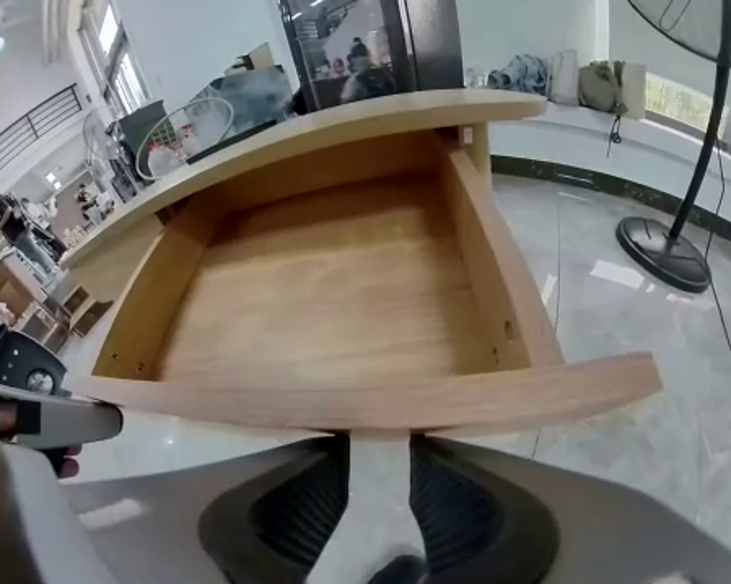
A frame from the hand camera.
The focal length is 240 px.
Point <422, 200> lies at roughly 26.5 cm from the camera.
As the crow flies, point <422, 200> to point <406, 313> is 14.6 cm.
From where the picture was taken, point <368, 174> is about 30.7 cm away.
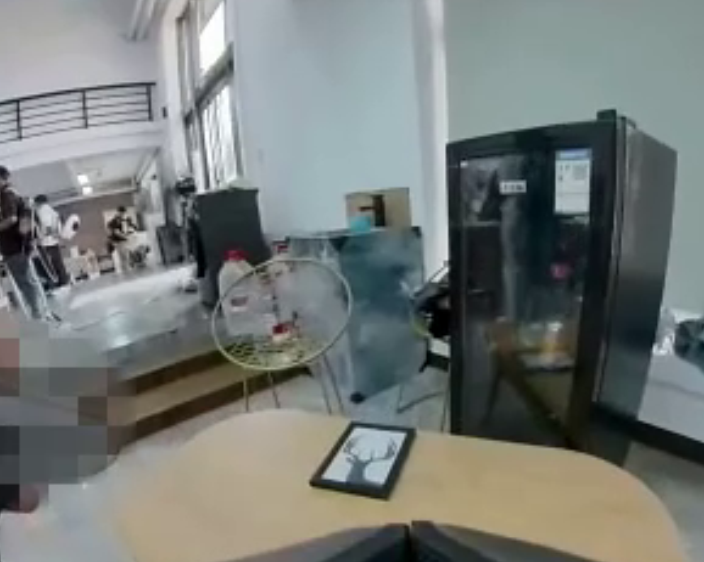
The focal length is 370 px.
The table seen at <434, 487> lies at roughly 56.9 cm from the camera.
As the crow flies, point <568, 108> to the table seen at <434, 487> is 155.7 cm.
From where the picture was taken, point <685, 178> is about 103.0 cm away.
